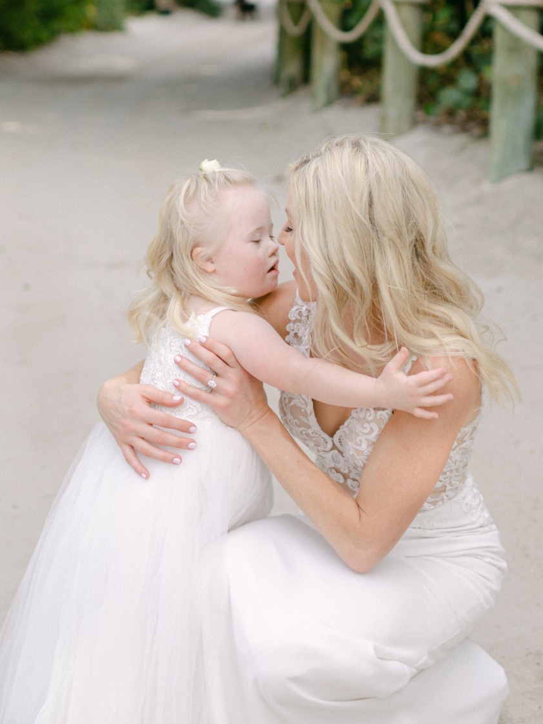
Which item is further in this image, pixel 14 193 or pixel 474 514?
pixel 14 193

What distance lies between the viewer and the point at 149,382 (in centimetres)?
205

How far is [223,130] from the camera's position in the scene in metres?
8.29

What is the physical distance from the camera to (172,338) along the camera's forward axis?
203 cm

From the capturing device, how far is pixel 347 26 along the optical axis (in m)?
8.42

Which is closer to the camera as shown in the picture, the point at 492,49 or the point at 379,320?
the point at 379,320

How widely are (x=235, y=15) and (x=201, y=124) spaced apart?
22429 mm

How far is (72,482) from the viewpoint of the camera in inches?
80.7

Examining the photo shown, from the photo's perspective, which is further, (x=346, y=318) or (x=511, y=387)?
(x=511, y=387)

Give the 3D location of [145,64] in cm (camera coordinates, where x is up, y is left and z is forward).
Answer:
(426, 181, 1458)

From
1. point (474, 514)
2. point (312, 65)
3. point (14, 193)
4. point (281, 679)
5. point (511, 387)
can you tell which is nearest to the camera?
point (281, 679)

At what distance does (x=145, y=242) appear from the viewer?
5.62 metres

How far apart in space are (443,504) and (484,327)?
15.3 inches

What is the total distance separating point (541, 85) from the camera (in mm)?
6623

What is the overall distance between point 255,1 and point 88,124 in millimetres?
23811

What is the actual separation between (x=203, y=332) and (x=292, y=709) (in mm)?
739

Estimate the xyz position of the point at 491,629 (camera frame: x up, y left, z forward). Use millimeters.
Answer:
(-719, -591, 2656)

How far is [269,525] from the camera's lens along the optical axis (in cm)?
202

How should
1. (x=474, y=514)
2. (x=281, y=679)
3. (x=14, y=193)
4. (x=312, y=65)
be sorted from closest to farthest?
1. (x=281, y=679)
2. (x=474, y=514)
3. (x=14, y=193)
4. (x=312, y=65)

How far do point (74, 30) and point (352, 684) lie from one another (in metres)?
17.6

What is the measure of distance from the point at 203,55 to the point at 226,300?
1546 centimetres

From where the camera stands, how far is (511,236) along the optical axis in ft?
16.5

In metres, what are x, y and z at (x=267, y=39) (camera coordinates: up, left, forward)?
(6.61, 0.08, 20.81)
